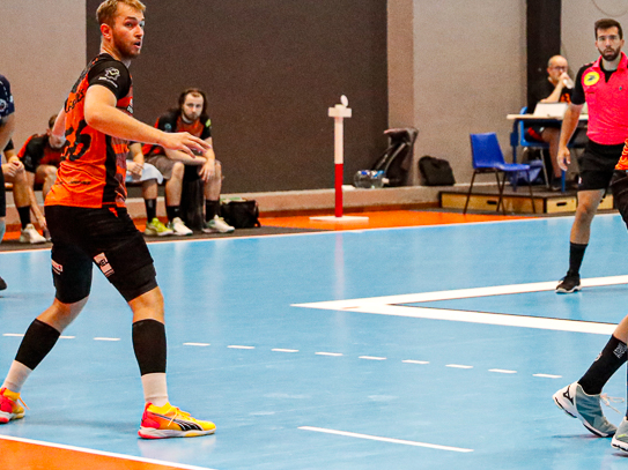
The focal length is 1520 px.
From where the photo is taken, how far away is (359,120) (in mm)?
20502

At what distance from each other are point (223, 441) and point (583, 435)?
1535 mm

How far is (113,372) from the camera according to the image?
8134 millimetres

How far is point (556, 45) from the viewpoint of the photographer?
20.7 m

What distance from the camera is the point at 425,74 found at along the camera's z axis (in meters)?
20.2

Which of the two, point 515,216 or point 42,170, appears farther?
point 515,216

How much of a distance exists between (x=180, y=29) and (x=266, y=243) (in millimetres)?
4834

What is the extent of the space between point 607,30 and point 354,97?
369 inches

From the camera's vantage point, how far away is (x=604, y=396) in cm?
646

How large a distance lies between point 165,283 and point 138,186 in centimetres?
509

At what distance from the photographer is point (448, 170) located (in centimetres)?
2023

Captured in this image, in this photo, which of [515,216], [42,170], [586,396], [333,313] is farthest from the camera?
[515,216]

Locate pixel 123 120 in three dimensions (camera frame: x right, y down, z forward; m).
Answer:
(-0.80, -0.48, 6.39)

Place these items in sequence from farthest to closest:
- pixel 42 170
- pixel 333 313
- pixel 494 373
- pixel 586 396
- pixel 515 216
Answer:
pixel 515 216
pixel 42 170
pixel 333 313
pixel 494 373
pixel 586 396

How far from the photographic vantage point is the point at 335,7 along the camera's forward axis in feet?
66.2

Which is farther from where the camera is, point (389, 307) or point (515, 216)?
point (515, 216)

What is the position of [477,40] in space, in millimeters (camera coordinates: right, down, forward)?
(2229, -2659, 20625)

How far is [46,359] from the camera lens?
856 cm

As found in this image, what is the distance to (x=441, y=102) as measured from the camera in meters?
20.4

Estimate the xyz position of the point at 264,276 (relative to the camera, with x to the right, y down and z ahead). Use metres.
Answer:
(-0.40, 0.34, 12.28)

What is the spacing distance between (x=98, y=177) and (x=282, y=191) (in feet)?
43.0

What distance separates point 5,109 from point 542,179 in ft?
37.3

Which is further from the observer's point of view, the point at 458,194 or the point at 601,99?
the point at 458,194
